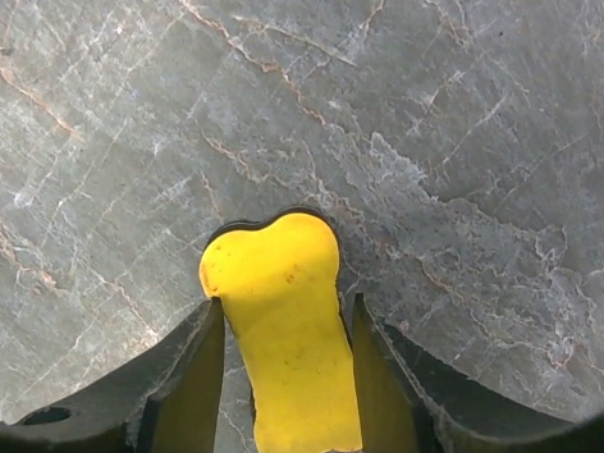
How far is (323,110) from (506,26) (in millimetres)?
57

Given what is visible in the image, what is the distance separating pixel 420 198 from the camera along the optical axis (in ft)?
0.547

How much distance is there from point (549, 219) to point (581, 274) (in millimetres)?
21

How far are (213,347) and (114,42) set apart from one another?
90 mm

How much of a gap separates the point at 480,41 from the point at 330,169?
2.21 inches

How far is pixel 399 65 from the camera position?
16.0 cm

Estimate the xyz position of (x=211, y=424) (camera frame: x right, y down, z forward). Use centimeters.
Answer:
(-1.9, 4.3, 11.7)

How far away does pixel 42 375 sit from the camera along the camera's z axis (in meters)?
0.167

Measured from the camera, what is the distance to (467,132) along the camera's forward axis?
16.5 cm

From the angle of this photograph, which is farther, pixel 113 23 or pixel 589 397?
pixel 589 397

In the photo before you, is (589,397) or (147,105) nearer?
(147,105)

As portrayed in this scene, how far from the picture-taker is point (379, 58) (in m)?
0.160

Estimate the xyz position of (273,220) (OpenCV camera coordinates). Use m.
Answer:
(-0.009, -0.002, 0.164)

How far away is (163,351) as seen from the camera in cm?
10.3

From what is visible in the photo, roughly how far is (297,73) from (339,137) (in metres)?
0.022

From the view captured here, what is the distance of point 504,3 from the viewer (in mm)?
159

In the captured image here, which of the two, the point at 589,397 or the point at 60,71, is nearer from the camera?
the point at 60,71

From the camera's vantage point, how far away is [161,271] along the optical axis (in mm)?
165

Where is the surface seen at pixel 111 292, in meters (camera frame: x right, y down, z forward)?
(-0.057, 0.020, 0.165)

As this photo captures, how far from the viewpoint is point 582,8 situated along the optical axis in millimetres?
161

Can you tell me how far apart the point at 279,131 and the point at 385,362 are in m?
0.085
